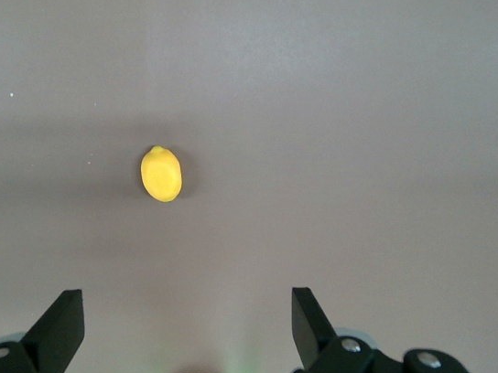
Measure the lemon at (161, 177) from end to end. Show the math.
Actual size ≈ 8.4 cm
Opposite edges: (161, 146), (161, 200)
Apparent size = 200 - 146 = 54 px
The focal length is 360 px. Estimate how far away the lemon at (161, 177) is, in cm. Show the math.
Depth = focal length × actual size / apparent size = 360 × 8.4 / 54 = 56.0 cm
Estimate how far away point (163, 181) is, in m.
0.546
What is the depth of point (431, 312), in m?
0.678
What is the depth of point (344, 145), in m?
0.593
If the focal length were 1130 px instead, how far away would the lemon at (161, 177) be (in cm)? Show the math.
Depth = focal length × actual size / apparent size = 1130 × 8.4 / 54 = 175.8 cm
